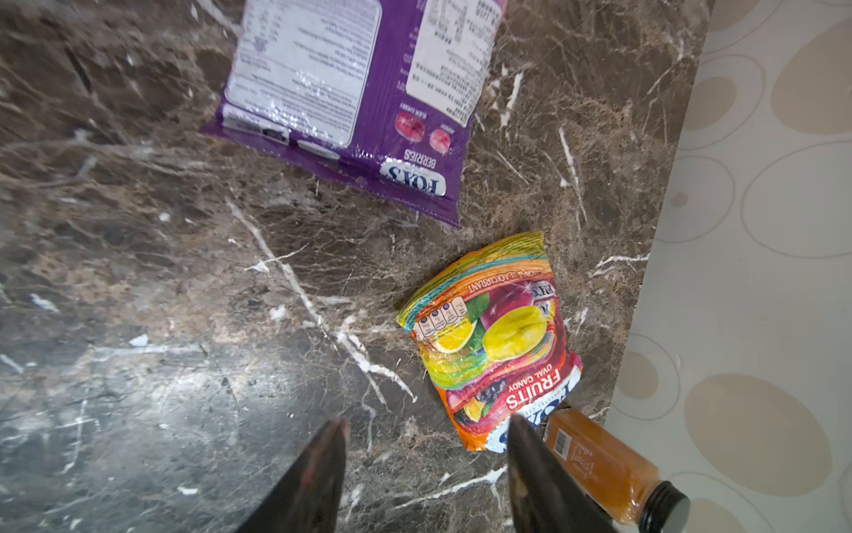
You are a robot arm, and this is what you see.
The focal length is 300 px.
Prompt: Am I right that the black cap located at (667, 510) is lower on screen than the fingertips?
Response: Yes.

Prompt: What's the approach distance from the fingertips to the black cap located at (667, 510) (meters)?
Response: Close to 0.05 m.

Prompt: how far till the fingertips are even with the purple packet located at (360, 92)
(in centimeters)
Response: That'd be 10 cm.

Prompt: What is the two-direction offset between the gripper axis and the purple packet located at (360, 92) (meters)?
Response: It's 0.03 m left and 0.09 m up.

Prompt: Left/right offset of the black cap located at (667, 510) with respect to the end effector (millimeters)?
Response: 176 mm right or so.

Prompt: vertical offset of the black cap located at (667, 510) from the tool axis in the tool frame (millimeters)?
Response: You'd move 157 mm down.

